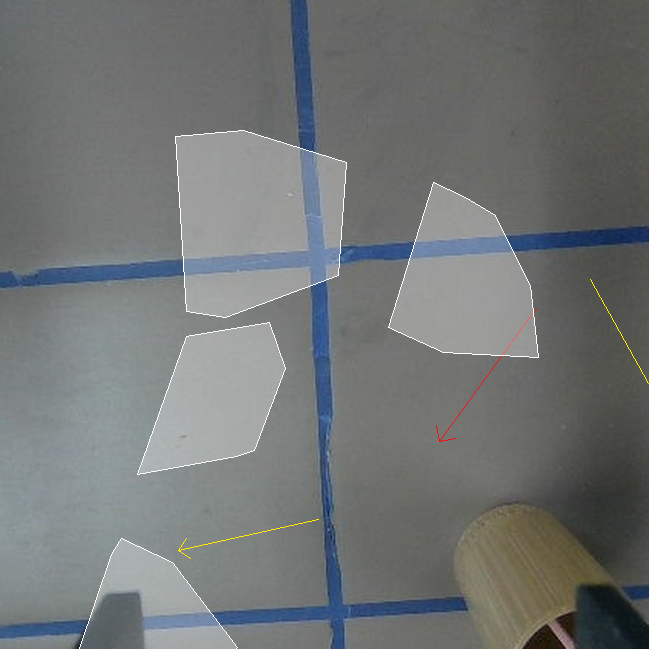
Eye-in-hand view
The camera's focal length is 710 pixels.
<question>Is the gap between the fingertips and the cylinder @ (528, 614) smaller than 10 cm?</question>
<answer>no</answer>
